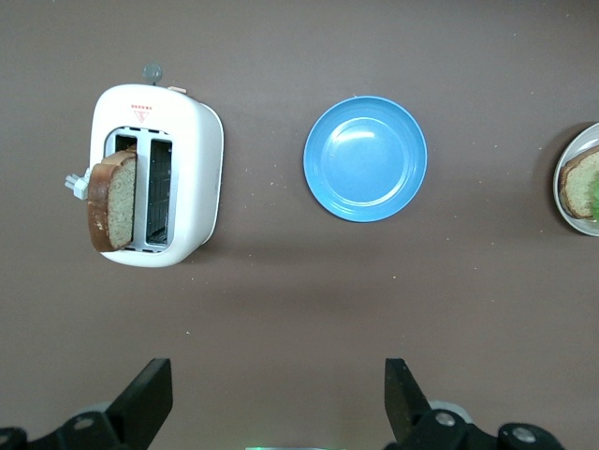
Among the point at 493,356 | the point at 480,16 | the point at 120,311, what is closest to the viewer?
the point at 480,16

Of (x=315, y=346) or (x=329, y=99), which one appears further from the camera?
(x=315, y=346)

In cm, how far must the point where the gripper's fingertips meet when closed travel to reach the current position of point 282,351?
52.6

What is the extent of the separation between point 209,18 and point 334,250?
0.42 metres

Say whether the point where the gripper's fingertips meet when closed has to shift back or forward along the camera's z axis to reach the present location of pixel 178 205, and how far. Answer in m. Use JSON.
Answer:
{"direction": "forward", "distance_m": 0.277}

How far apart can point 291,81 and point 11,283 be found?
58.6 centimetres

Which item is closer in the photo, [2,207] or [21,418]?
[2,207]

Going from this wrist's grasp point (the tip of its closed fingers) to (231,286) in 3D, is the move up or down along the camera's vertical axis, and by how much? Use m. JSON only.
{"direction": "down", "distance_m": 0.038}

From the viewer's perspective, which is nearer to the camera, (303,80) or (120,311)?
(303,80)

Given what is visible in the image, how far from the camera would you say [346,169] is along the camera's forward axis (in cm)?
59.9

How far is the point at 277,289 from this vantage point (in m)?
0.64

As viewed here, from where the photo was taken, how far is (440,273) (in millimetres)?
649

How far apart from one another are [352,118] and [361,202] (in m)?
0.14

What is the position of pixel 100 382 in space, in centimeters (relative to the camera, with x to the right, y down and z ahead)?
(-37.2, 28.3, 66.2)

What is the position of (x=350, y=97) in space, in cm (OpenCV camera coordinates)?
(7.7, -21.3, 58.4)

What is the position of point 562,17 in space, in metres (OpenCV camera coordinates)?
(0.414, -0.337, 0.575)

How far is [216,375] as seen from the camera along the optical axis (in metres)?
0.67

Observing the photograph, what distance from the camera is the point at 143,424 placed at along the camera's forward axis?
0.12 m

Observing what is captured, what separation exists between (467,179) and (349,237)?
225 millimetres

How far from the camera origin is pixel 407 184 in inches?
23.57

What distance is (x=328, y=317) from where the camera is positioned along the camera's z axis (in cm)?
65.5

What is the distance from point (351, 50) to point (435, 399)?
2.138 ft

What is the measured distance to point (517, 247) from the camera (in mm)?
646

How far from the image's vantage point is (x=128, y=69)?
0.56 m

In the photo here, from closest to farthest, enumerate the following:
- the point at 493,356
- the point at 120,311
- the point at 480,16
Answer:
the point at 480,16
the point at 120,311
the point at 493,356

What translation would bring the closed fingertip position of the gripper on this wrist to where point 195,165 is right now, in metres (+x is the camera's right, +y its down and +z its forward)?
(-0.121, -0.140, 0.278)

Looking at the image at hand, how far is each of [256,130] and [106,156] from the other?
0.774ft
